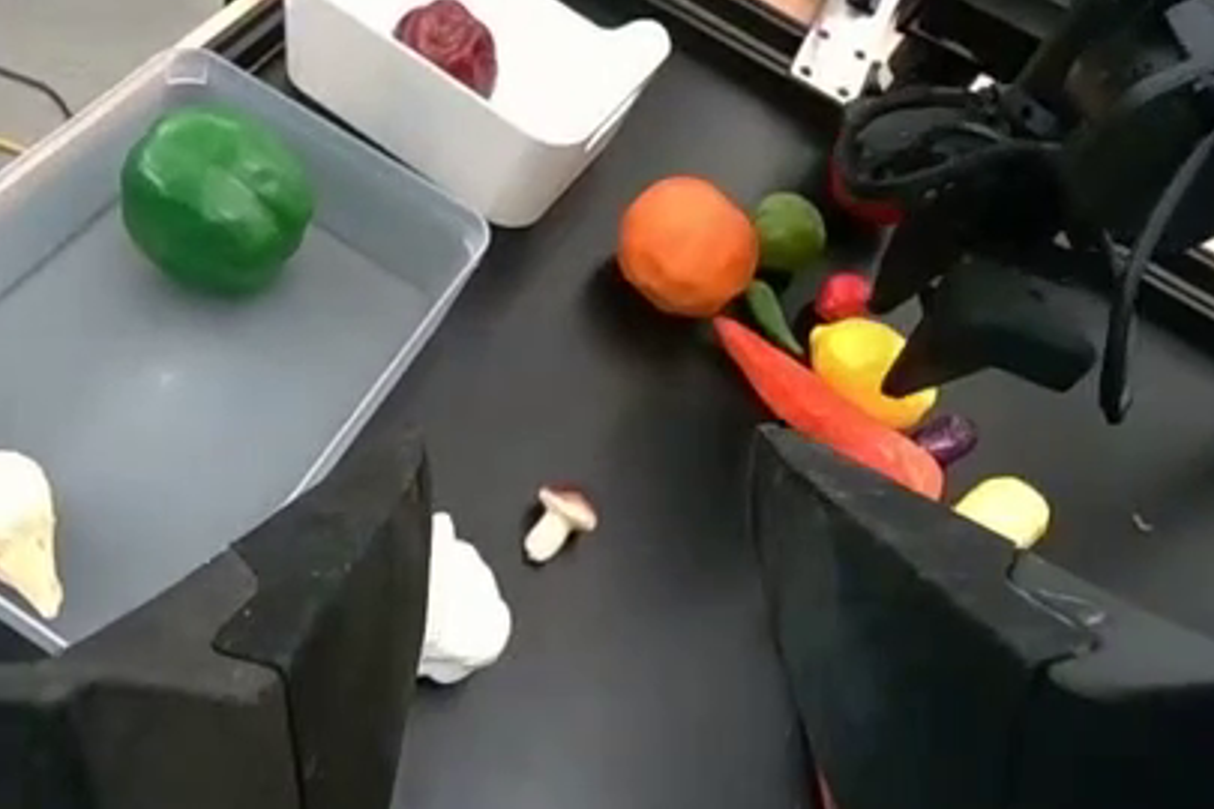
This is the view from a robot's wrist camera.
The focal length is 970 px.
If objects were handed over in order from the top of the image to the bottom, which of the green pepper near 214,187 or the red pepper near 807,405 would be handed over last?
the red pepper
Which direction, right or left, is a sideways-moving arm going if it passes over the red pepper near 807,405 before the green pepper near 214,187?
left
Turning the picture a quarter turn counterclockwise, is the green pepper near 214,187 then below or above the red pepper near 807,405?
below
